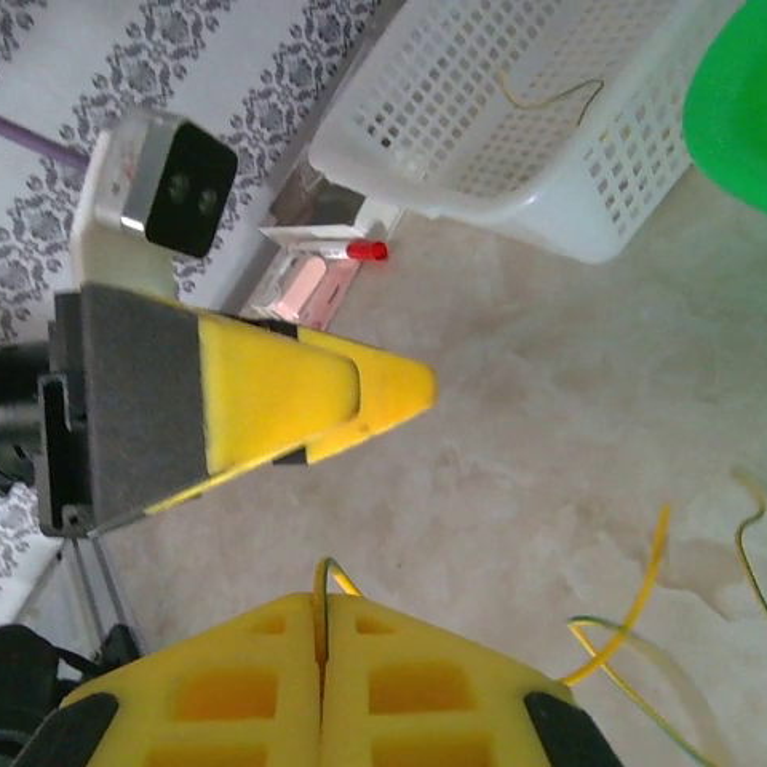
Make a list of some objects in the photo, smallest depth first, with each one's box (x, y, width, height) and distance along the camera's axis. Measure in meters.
- white plastic basket: [308, 0, 435, 262]; 0.436 m
- red marker: [292, 240, 96, 22]; 0.563 m
- pink eraser: [268, 256, 60, 67]; 0.566 m
- small white box: [260, 158, 143, 88]; 0.588 m

